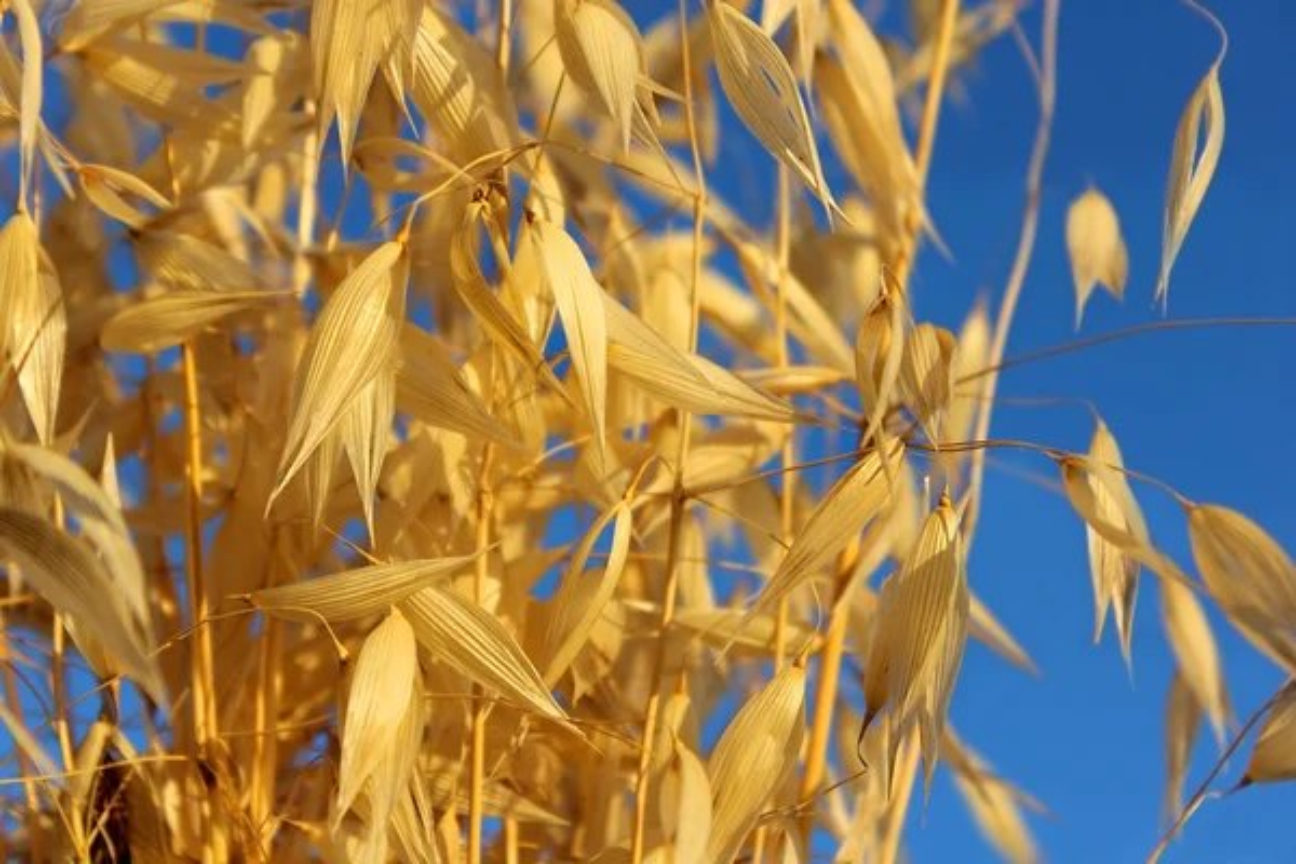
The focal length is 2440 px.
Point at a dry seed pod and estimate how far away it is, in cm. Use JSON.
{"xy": [921, 636], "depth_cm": 20.9}
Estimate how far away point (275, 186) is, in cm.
31.2
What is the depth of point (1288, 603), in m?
0.21
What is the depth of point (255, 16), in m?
0.25
